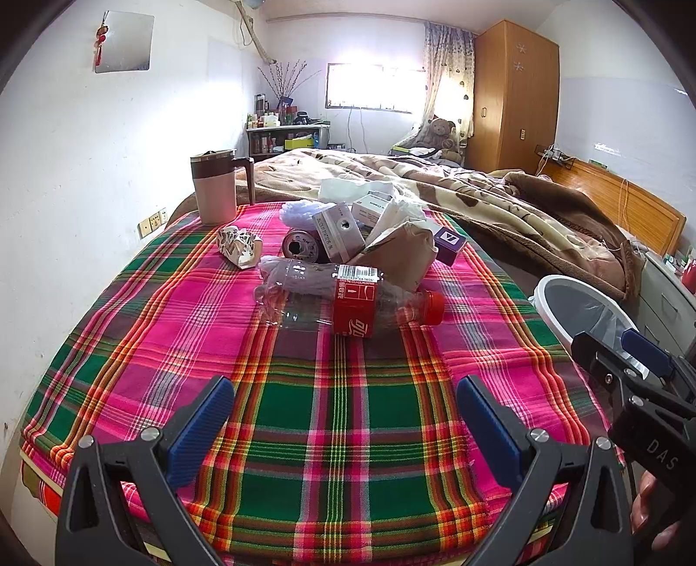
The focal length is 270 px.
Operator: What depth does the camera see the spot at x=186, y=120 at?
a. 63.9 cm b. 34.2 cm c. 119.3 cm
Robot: c.
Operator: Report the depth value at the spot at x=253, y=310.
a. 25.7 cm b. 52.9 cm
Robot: a.
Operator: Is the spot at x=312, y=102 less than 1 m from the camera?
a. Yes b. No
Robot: b.
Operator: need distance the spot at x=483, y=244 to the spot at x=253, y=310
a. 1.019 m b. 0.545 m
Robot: b.
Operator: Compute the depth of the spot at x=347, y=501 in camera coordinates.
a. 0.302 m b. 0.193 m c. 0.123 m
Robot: c.
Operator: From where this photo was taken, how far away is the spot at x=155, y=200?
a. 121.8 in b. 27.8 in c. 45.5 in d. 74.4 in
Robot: c.
